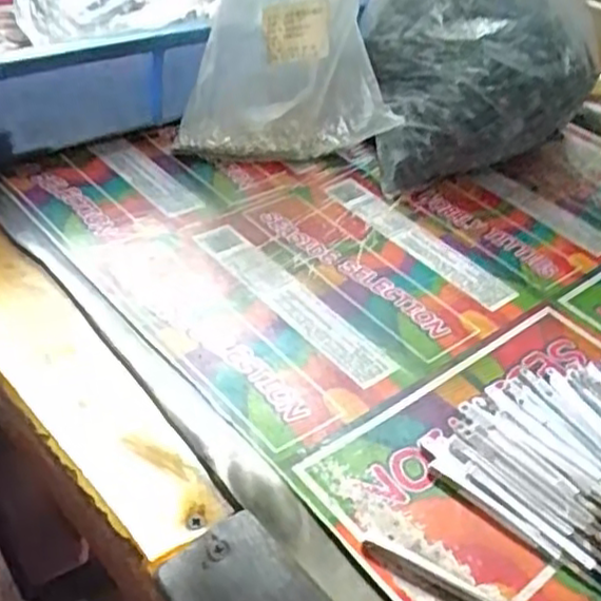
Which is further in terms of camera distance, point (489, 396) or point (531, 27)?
point (531, 27)

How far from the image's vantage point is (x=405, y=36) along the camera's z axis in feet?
1.760

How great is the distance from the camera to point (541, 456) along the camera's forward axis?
356 mm

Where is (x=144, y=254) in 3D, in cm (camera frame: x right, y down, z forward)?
(-9.4, -2.7, 44.7)

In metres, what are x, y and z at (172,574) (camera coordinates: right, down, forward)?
(-0.050, 0.108, 0.289)

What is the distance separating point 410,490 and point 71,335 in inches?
7.59

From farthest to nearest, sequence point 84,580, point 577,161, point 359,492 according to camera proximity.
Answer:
point 84,580, point 577,161, point 359,492

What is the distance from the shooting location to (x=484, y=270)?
1.592 feet

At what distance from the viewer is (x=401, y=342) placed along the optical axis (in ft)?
1.382

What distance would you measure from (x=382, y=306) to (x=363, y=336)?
0.032 m

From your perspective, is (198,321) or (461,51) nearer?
(198,321)

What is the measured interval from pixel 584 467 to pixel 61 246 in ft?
1.025

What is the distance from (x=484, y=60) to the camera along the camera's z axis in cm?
51.6

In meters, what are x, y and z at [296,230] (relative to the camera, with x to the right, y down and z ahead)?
(-0.002, -0.046, 0.490)

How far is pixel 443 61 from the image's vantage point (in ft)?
1.734

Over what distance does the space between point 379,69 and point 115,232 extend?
0.783ft

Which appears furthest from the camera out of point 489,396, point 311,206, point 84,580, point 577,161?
point 84,580

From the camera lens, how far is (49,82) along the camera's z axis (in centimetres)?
46.4

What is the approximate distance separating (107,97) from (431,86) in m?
0.227

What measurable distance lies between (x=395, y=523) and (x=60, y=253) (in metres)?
0.249

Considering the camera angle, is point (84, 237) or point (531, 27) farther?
point (531, 27)

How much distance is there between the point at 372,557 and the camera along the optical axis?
312mm

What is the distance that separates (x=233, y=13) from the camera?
478 millimetres
